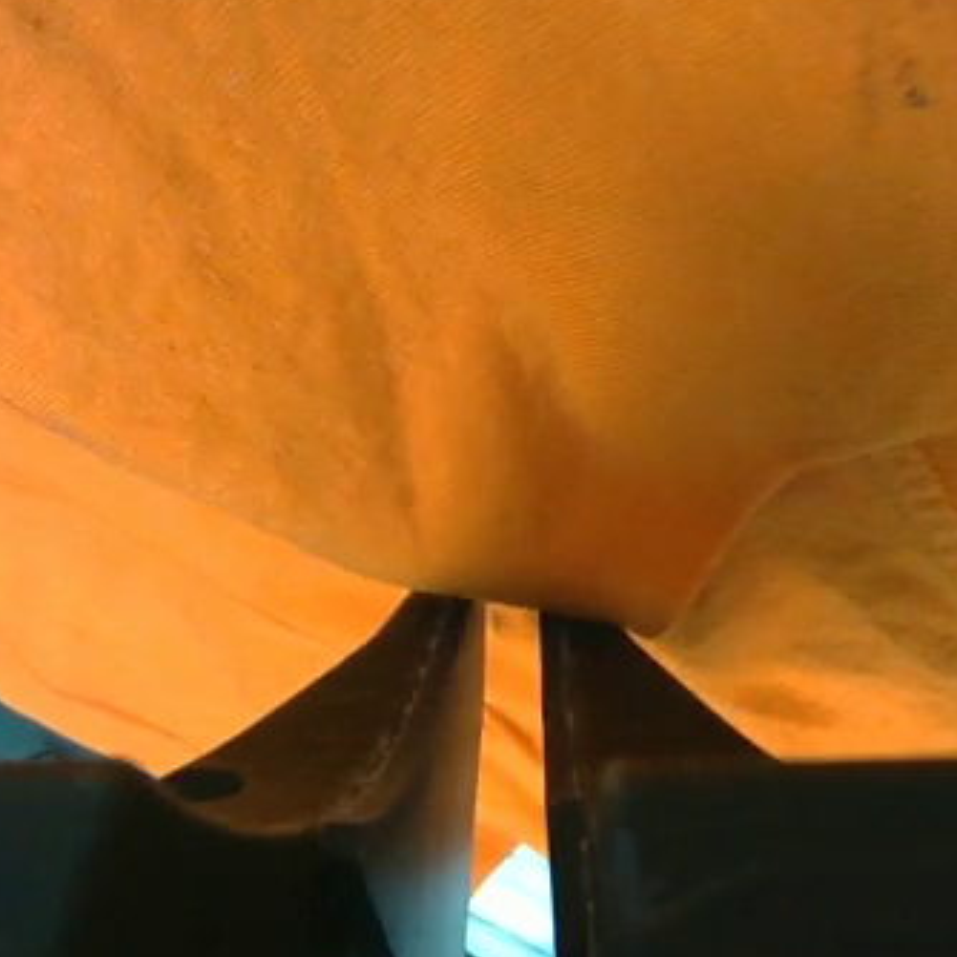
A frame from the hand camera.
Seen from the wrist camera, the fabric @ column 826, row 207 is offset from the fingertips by 25 millimetres right.
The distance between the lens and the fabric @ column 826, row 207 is 80 millimetres.
